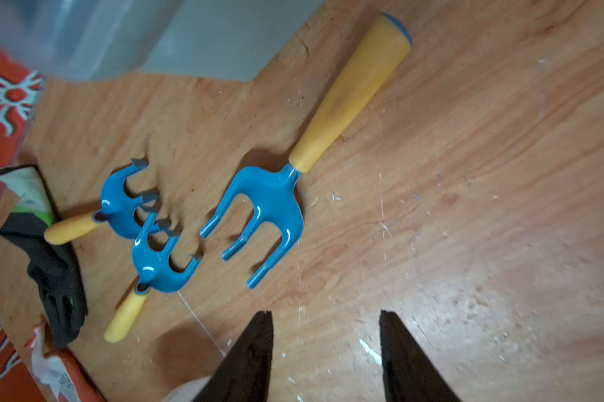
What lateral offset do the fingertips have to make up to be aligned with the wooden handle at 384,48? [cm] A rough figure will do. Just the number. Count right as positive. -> +3
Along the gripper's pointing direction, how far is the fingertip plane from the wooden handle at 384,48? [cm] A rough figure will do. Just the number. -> 9
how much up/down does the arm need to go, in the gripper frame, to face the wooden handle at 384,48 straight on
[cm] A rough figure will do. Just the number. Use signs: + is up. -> +10
